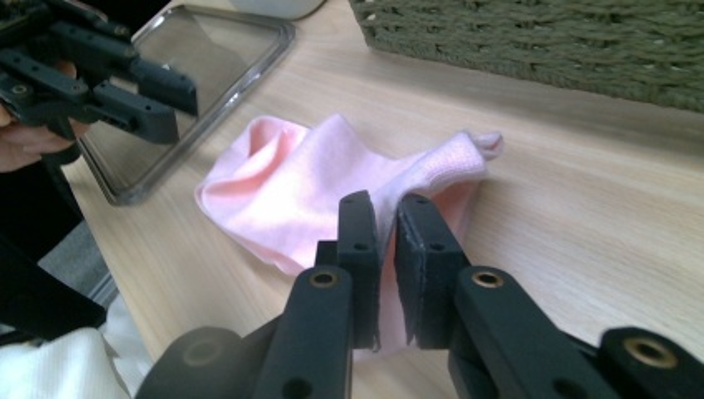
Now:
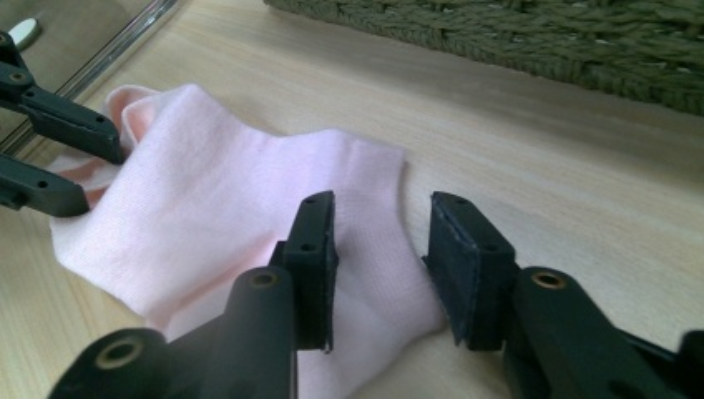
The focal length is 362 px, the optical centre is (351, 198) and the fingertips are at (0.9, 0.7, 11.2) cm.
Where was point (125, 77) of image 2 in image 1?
[249, 107]
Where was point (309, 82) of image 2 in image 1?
[414, 108]
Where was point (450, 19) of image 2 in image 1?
[540, 55]
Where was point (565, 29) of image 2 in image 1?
[643, 60]
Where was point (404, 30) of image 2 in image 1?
[496, 65]
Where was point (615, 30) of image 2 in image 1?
[688, 60]
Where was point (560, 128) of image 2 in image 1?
[641, 139]
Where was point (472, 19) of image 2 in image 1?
[559, 55]
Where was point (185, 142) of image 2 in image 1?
[329, 152]
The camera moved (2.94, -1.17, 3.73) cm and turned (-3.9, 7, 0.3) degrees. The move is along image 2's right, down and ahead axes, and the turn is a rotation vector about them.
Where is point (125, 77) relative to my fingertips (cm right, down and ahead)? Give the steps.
Match in image 1: (249, 107)
Lens distortion: small
Without the rotation = (249, 107) rotated by (3.9, -7, -0.3) degrees = (196, 76)
Disparity in x = 196 - 125 = 71 px
Pixels from centre = 196 - 351 = -155 px
Depth = (focal length · move right - pixels from centre · move ahead) / disparity = (362 · 2.94 - (-155) · 3.73) / 71 = (1064.28 - (-578.15)) / 71 = 1642.43 / 71 = 23.1 cm
Right of the camera ≈ -14.6 cm
Down from the camera ≈ -7.8 cm
Offset = (right, down, depth) - fingertips = (-14.6, -7.8, 23.1) - (0.9, 0.7, 11.2) = (-15.5, -8.5, 11.9) cm
Between the fingers? no
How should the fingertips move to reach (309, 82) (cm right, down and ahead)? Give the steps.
Match in image 1: (414, 108)
Lens distortion: small
Without the rotation = (414, 108) rotated by (3.9, -7, -0.3) degrees = (369, 83)
Disparity in x = 369 - 309 = 60 px
Pixels from centre = 369 - 351 = 18 px
Depth = (focal length · move right - pixels from centre · move ahead) / disparity = (362 · 2.94 - 18 · 3.73) / 60 = (1064.28 - 67.14) / 60 = 997.14 / 60 = 16.6 cm
Right of the camera = (x - centre x) · depth / focal length = (309 - 351) · 16.6 / 362 = -1.9 cm
Down from the camera = (y - centre y) · depth / focal length = (82 - 198) · 16.6 / 362 = -5.3 cm
Offset = (right, down, depth) - fingertips = (-1.9, -5.3, 16.6) - (0.9, 0.7, 11.2) = (-2.8, -6.0, 5.4) cm
Between the fingers? no
